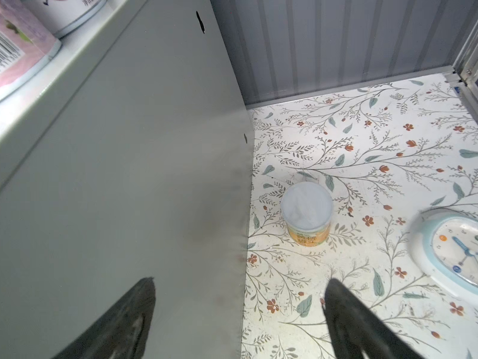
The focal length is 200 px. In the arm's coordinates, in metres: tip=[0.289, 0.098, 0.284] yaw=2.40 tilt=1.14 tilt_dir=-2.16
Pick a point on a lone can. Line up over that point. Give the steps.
Lone can: pixel (306, 214)
Where the gripper would land: (292, 321)
Error right in the picture ≈ 0.048 m
Error up in the picture ≈ 0.117 m
Picture right, in the arm's axes = (cos(yaw), sin(yaw)) = (cos(2.40), sin(2.40)) = (-0.737, 0.675)
Picture up, in the arm's axes = (-sin(yaw), cos(yaw)) = (-0.675, -0.737)
Move = error right × picture right + error up × picture up = 0.048 × (-0.737, 0.675) + 0.117 × (-0.675, -0.737) = (-0.114, -0.054) m
Goal = tip + move = (0.289, 0.098) + (-0.114, -0.054) = (0.175, 0.044) m
Distance to move = √((-0.114)² + (-0.054)²) = 0.126 m
Lined up before moving (within 0.02 m)? 0.126 ≥ 0.02, so no
